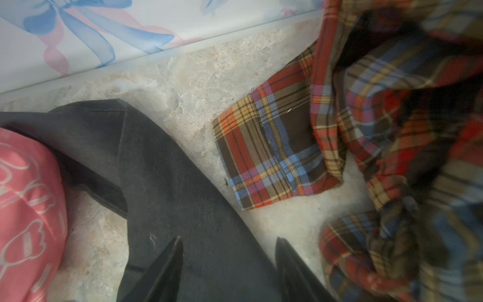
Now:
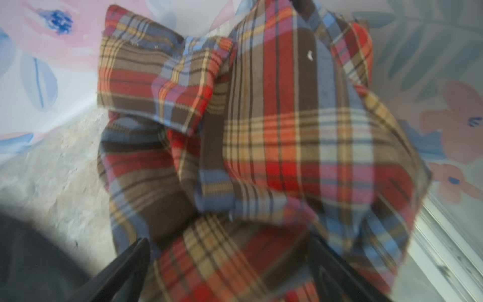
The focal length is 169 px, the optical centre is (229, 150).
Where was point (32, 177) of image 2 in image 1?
[175, 88]
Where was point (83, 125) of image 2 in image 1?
[246, 48]
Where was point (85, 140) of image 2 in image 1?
[247, 68]
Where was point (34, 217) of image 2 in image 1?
[176, 134]
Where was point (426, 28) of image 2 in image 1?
out of view
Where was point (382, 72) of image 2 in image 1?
out of view
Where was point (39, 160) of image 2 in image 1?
[184, 71]
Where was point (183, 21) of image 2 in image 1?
out of view
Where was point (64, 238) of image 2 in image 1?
[211, 171]
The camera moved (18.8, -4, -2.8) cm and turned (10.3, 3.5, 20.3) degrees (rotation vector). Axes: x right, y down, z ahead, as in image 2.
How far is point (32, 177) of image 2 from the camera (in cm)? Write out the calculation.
Same point in image 1: (175, 88)
Lens distortion: small
Without the rotation = (175, 88) rotated by (-10.3, -3.5, -20.3) degrees = (153, 143)
Disparity in x = 153 − 32 = 121 px
Pixels from centre = 153 − 229 = -76 px
Depth = (focal length × move right − pixels from centre × move ahead) ÷ disparity = (169 × 18.8 − (-76) × (-2.8)) ÷ 121 = (3177.2 − 212.8) ÷ 121 = 2964.4 ÷ 121 = 24.5 cm
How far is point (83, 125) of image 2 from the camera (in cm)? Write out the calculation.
Same point in image 1: (246, 48)
Lens distortion: small, but non-square pixels can throw off triangulation
Estimated depth ≈ 25.0 cm
